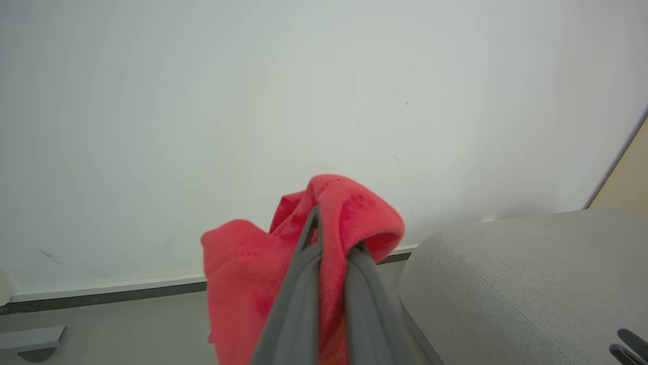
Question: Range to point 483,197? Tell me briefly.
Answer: Relative to the camera, point 483,197 sits at a depth of 100.6 cm.

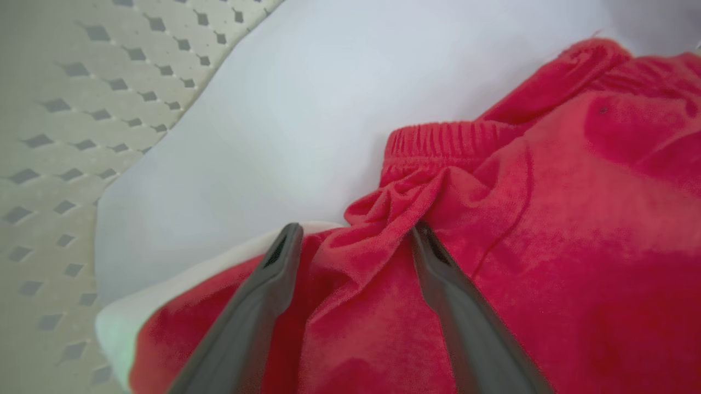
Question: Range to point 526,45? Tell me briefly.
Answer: Relative to the camera, point 526,45 sits at a depth of 12.9 cm.

